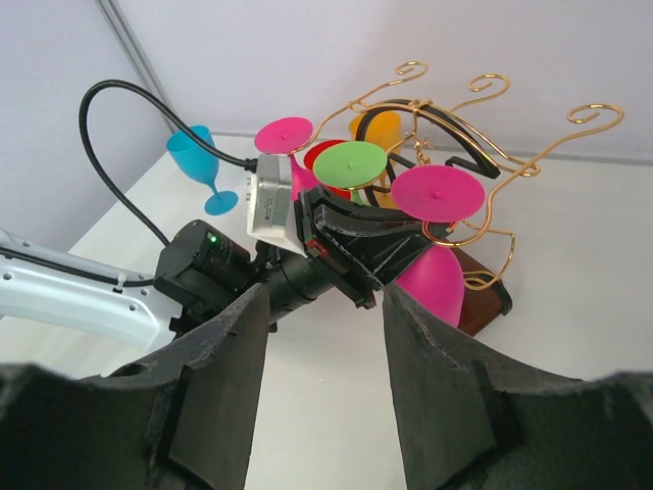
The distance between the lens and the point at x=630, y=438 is 0.033 metres.
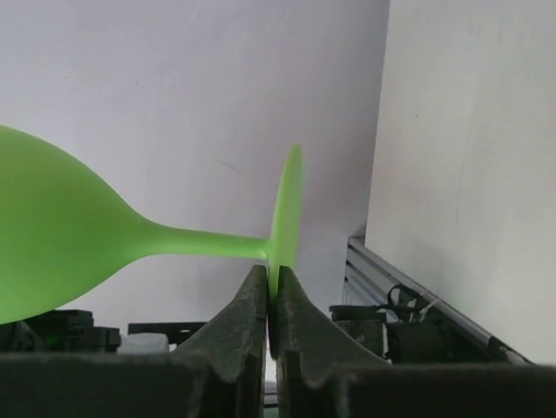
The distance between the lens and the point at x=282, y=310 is 0.101 metres.
